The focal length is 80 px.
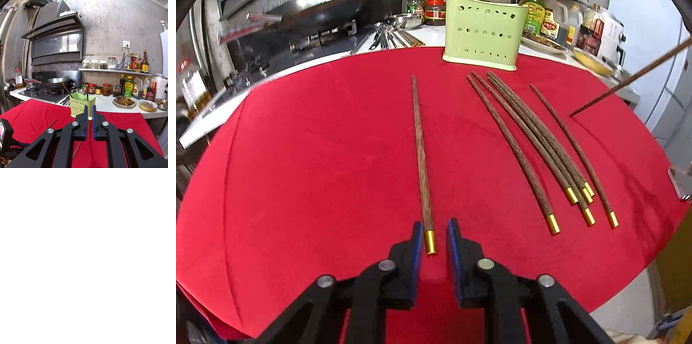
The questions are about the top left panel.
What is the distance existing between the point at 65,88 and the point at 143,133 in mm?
473

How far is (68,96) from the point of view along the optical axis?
31.83 inches

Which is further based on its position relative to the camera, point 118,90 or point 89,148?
point 118,90

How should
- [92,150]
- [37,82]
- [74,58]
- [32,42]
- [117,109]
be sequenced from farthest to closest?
[32,42] → [74,58] → [37,82] → [117,109] → [92,150]

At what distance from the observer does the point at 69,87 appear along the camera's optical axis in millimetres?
1044

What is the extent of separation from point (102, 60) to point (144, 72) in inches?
18.95

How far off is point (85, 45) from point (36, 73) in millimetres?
918

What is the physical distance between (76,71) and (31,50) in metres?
0.922

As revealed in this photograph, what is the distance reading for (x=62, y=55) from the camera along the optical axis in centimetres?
96.0

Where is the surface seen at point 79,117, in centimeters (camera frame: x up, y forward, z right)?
(-3.9, 8.9, -0.6)

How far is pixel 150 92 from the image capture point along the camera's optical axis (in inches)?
22.54

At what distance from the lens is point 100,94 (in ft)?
2.984

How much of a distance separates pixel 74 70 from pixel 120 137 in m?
0.968

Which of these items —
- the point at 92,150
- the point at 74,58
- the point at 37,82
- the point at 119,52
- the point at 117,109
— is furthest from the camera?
the point at 74,58

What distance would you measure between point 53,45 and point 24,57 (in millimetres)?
783

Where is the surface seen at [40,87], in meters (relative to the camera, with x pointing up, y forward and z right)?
(-0.037, 1.048, -0.643)

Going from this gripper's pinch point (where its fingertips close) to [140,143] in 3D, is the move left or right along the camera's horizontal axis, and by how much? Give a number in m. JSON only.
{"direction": "right", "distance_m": 0.034}

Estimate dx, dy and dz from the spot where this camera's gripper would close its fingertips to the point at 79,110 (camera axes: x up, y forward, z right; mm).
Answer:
(-103, 303, -35)

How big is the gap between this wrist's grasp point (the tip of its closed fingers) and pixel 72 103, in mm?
336

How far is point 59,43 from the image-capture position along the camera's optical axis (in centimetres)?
91.0

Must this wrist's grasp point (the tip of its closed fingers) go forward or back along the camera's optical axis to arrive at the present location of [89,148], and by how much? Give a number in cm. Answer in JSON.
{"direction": "forward", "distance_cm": 11.1}

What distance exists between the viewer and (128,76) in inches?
30.81

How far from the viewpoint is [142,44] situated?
693mm

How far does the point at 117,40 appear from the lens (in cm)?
77.9

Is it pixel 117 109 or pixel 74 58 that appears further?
pixel 74 58

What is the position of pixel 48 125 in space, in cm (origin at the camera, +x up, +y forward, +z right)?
(-22.1, 36.6, -20.0)

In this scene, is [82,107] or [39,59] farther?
[39,59]
